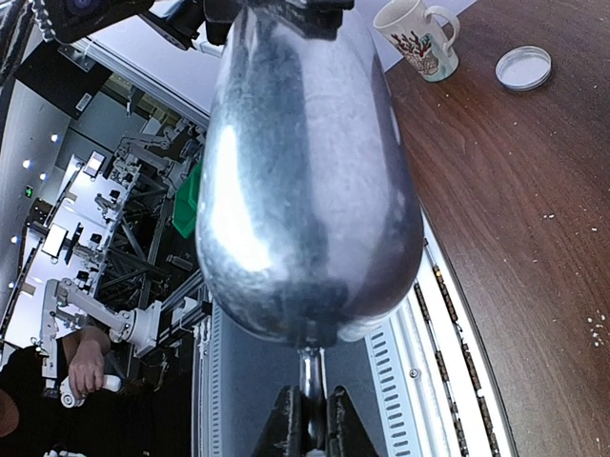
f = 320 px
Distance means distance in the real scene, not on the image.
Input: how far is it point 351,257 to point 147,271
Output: 358.3cm.
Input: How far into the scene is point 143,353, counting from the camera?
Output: 81.9cm.
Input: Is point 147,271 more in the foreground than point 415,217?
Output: No.
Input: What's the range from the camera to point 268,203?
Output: 7.5cm.
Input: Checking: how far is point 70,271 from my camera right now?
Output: 264.9cm.
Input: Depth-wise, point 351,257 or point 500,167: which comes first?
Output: Point 351,257.
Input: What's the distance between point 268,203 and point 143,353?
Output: 96.6cm.
